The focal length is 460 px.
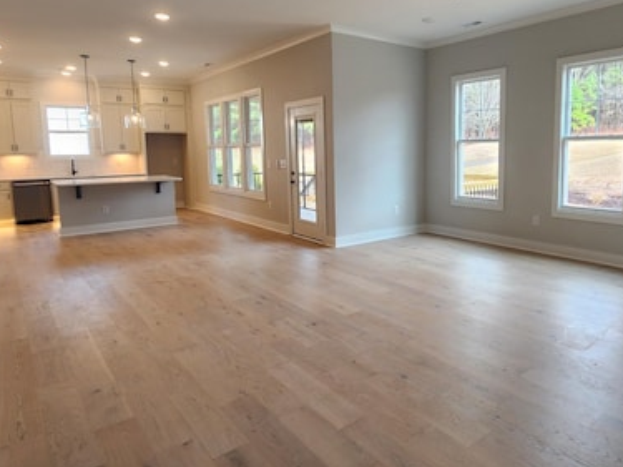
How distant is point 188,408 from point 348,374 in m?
0.90

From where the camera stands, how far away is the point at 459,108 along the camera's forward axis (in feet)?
21.2

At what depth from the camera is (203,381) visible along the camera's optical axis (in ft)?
9.29

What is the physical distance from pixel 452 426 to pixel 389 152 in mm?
4923

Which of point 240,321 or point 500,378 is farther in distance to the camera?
point 240,321

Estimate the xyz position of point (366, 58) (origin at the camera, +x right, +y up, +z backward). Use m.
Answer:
(0.79, 2.43, -6.24)

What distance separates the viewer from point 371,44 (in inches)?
247

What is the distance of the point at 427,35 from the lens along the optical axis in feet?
20.7

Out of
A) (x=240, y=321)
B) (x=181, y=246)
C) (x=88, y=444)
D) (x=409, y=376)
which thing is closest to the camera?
(x=88, y=444)

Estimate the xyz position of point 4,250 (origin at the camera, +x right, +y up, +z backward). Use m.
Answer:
(-4.16, -0.20, -6.81)

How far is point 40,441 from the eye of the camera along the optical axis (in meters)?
2.37

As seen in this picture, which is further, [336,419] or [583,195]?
[583,195]

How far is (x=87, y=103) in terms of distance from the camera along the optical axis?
9.35m

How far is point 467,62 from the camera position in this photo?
6.22 meters

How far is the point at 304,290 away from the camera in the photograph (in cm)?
444

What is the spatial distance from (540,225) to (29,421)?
5394mm

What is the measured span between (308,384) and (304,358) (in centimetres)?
34

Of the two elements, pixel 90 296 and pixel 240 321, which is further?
pixel 90 296

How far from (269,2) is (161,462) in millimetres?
4458

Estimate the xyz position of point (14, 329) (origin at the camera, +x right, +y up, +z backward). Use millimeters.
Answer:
(-2220, -714, -3791)

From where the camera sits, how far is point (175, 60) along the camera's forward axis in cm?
821

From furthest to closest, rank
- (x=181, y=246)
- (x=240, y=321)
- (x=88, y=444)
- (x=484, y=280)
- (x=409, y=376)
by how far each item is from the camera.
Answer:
1. (x=181, y=246)
2. (x=484, y=280)
3. (x=240, y=321)
4. (x=409, y=376)
5. (x=88, y=444)

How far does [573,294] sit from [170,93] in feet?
29.4
